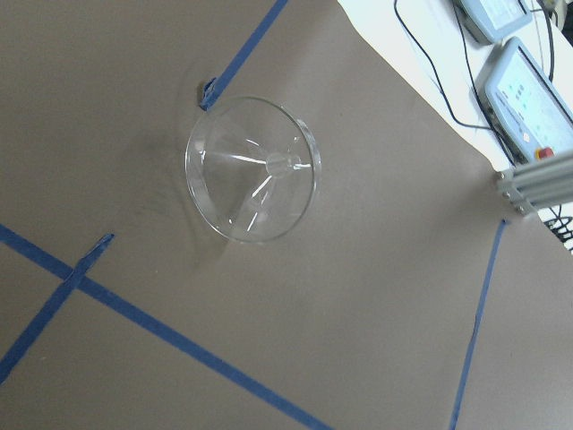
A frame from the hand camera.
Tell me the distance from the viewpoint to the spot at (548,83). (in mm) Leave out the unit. 886
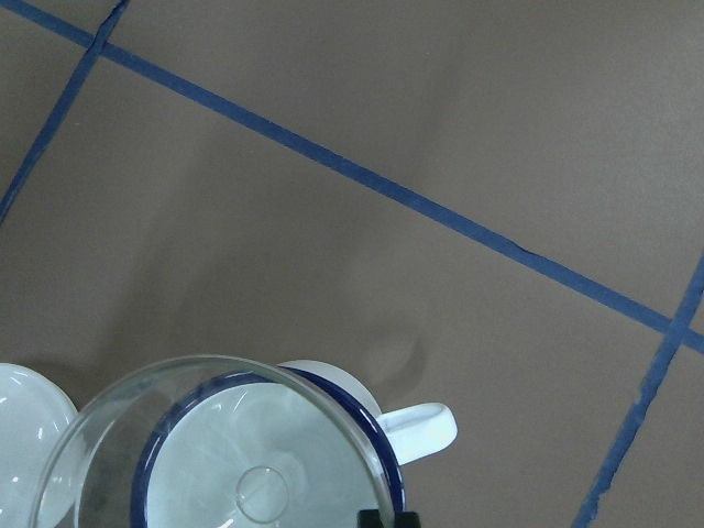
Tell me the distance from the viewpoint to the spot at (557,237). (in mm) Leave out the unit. 297
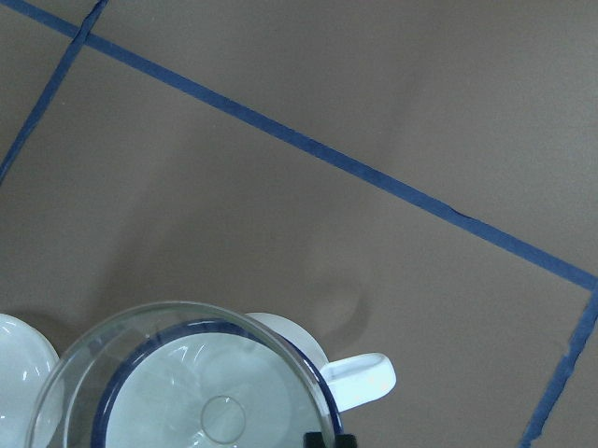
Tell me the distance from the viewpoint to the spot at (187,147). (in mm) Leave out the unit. 303
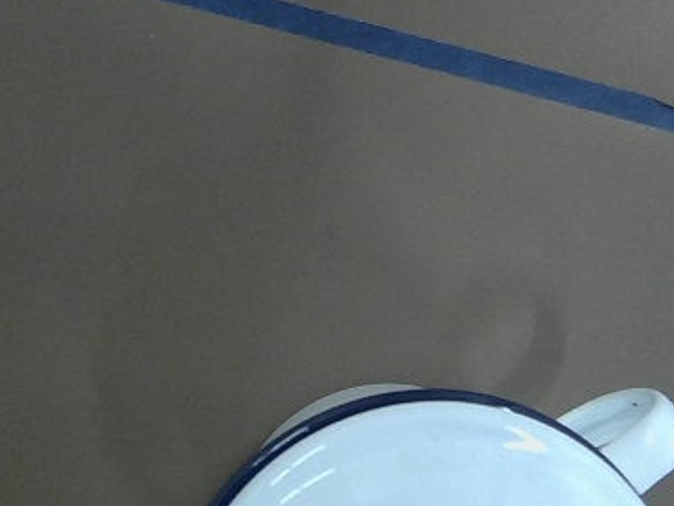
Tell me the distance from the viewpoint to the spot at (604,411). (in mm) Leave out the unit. 235
